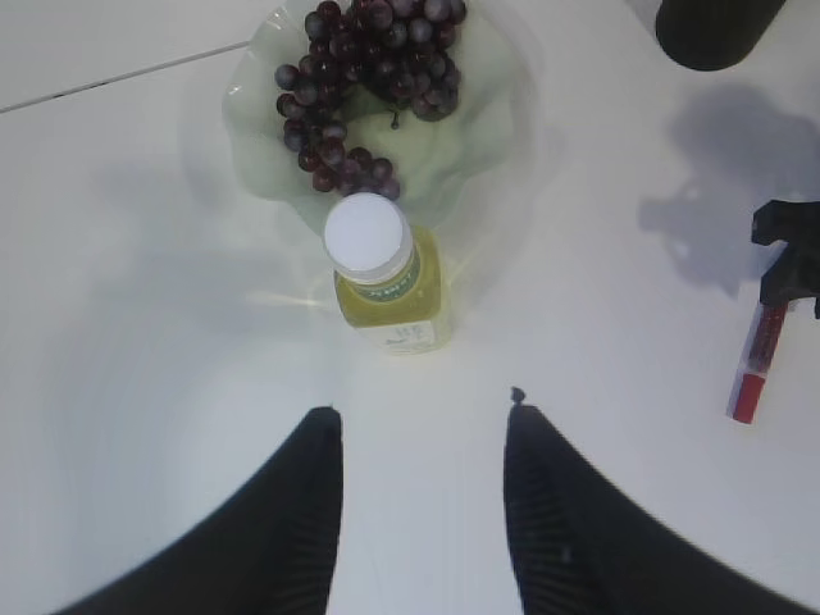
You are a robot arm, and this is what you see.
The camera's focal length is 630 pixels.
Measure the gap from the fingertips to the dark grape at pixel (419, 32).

40.4 cm

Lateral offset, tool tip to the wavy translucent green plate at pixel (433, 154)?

1.3 cm right

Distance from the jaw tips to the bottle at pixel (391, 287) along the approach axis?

19.3 cm

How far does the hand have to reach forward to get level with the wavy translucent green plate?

41.6 cm

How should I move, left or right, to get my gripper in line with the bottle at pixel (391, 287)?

left

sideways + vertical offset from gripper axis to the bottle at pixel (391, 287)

1.3 cm left; 4.1 cm down

